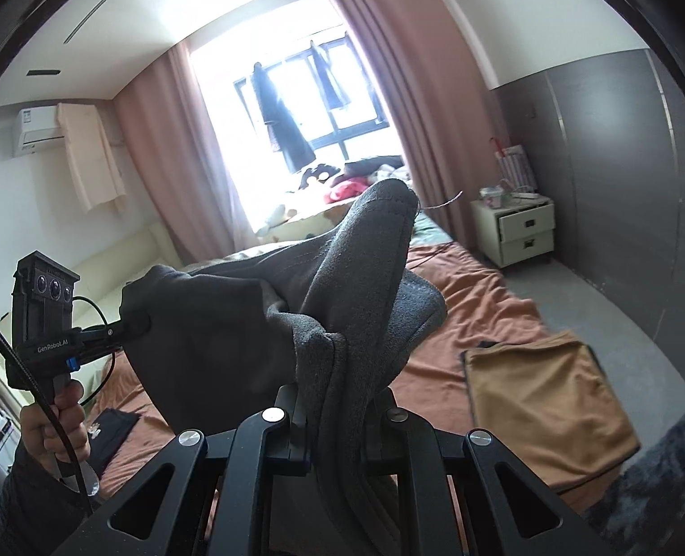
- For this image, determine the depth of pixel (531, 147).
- approximately 135 cm
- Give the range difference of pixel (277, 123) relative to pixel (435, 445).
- approximately 186 cm
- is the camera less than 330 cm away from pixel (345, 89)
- yes
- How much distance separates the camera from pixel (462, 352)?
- approximately 54 cm
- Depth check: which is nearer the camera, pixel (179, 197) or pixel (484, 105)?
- pixel (484, 105)
